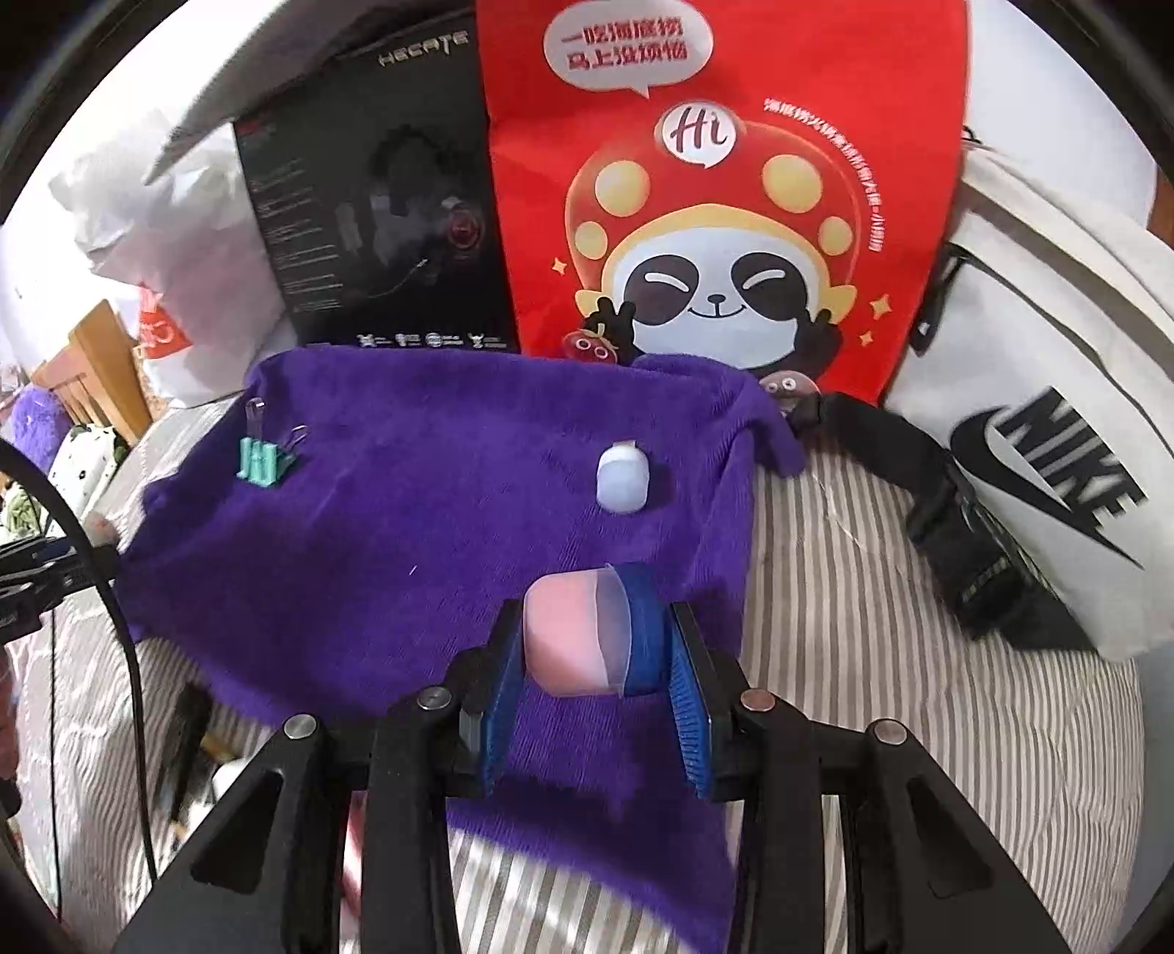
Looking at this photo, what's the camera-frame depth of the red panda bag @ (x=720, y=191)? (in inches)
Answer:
Approx. 7 in.
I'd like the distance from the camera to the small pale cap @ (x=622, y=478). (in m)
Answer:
Approx. 0.19 m.
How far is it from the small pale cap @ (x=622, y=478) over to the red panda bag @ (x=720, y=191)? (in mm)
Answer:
Approx. 142 mm.
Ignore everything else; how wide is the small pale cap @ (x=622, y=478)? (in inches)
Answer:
Approx. 1 in.
